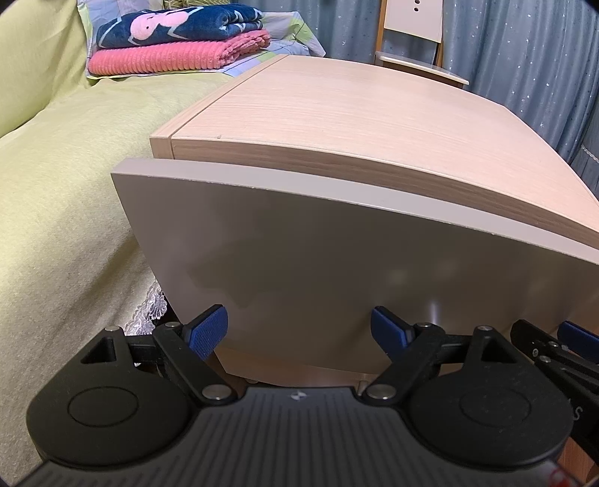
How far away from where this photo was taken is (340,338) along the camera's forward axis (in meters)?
0.172

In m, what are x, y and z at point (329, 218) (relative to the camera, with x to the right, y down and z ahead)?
(0.011, -0.011, 0.113)

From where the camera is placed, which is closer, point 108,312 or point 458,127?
point 458,127

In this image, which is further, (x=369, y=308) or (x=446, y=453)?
(x=369, y=308)

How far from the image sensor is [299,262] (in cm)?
13.2

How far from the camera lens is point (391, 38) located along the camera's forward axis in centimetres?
116.7

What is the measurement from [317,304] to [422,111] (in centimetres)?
19.6

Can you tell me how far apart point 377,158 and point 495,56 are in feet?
5.803

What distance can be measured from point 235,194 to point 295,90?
15.9 centimetres

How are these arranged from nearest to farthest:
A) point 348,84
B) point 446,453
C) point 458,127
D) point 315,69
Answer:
point 446,453 → point 458,127 → point 348,84 → point 315,69

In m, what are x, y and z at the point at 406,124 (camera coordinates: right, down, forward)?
(0.078, -0.090, 0.187)

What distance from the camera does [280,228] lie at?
0.121 m

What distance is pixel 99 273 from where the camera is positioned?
0.941 ft

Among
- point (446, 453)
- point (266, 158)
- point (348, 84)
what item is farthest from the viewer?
point (348, 84)

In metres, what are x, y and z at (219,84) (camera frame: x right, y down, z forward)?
(-0.184, -0.361, 0.542)

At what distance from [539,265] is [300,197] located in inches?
4.80

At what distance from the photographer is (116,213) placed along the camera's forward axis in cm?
30.3

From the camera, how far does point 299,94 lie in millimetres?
215

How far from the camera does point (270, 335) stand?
0.185 m

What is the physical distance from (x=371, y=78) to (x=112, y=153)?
347 millimetres

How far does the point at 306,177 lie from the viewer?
11.5 cm

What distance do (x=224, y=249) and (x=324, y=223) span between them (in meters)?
0.054

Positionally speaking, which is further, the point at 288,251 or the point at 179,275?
the point at 179,275
